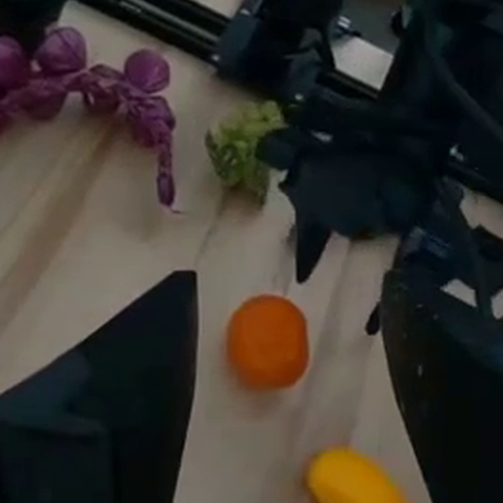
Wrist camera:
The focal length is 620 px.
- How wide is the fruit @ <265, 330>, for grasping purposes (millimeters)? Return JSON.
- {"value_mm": 66}
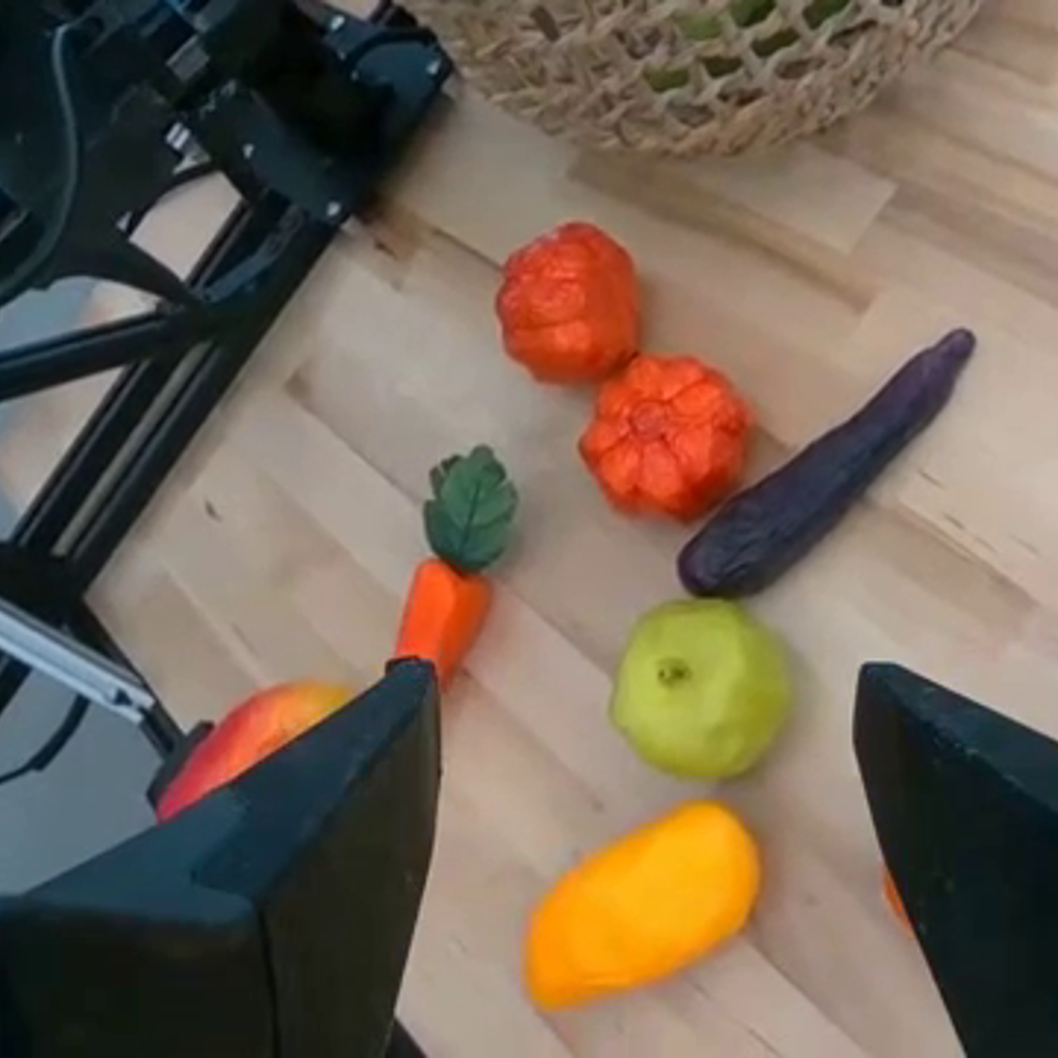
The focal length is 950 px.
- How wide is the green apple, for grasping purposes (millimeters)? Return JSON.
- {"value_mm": 70}
